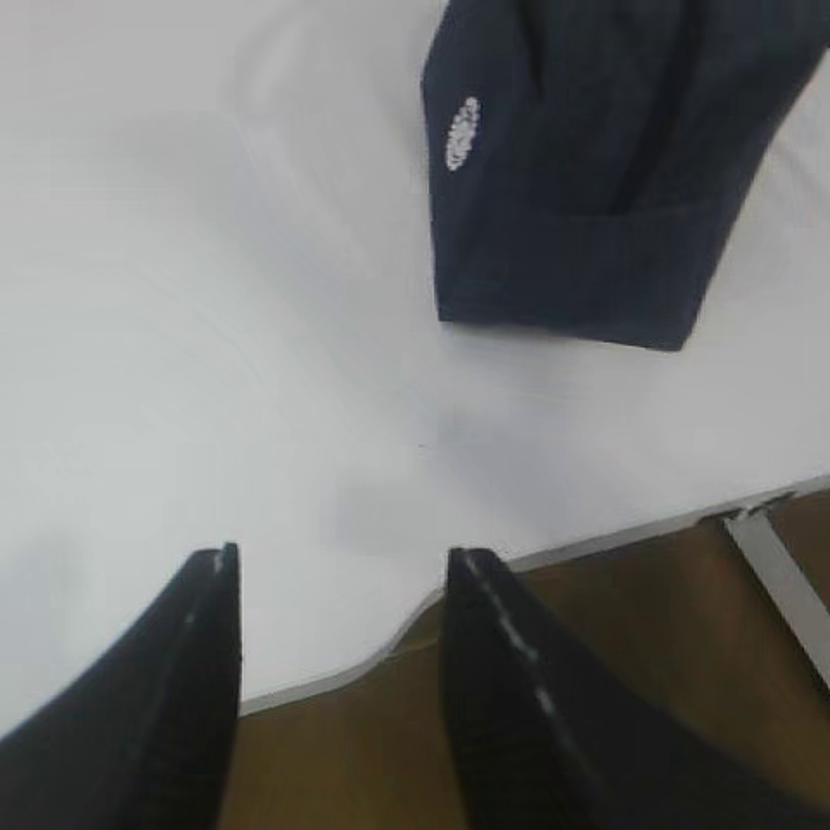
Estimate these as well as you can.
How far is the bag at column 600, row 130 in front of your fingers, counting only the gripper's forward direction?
about 0.249 metres
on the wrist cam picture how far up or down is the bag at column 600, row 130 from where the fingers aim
0.046 metres up
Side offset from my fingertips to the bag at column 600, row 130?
0.104 metres right
